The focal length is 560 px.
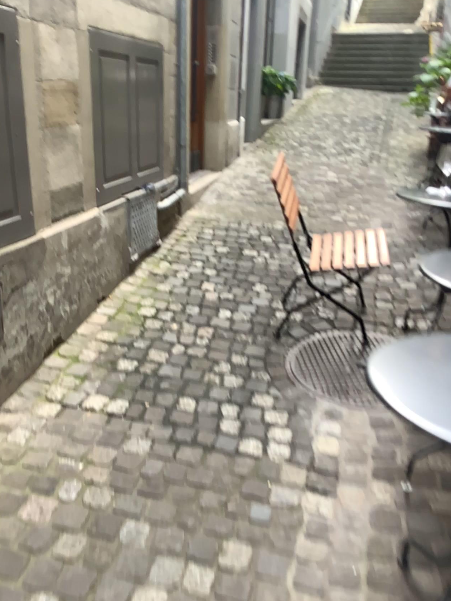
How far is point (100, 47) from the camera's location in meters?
2.80

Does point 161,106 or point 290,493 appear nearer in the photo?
point 290,493

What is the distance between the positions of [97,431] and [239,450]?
0.56 m

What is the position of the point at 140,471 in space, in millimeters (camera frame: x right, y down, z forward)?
(-306, 616, 2011)

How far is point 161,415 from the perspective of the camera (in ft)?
7.63

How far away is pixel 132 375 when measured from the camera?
2575 mm

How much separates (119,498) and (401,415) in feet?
3.73

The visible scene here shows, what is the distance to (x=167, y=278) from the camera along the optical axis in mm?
3521

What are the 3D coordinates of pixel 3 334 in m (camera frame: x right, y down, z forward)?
(-0.88, 0.14, 2.20)

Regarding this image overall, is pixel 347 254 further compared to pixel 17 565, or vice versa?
pixel 347 254

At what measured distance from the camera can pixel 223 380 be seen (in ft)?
8.53

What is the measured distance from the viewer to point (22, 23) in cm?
211

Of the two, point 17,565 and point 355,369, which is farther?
point 355,369

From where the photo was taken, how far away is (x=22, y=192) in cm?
224

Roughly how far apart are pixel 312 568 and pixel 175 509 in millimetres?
476

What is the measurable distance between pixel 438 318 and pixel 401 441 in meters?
1.25

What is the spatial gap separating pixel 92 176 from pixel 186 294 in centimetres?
88

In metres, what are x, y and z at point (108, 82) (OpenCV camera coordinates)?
(-0.61, -1.13, 2.93)

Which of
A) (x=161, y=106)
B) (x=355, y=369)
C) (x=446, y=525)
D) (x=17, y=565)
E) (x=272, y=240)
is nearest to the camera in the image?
(x=17, y=565)

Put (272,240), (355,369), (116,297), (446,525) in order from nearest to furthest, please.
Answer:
(446,525)
(355,369)
(116,297)
(272,240)

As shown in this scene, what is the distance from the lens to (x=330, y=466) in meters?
2.10

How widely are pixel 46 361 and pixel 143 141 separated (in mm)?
1619

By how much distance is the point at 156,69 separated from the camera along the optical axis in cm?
364
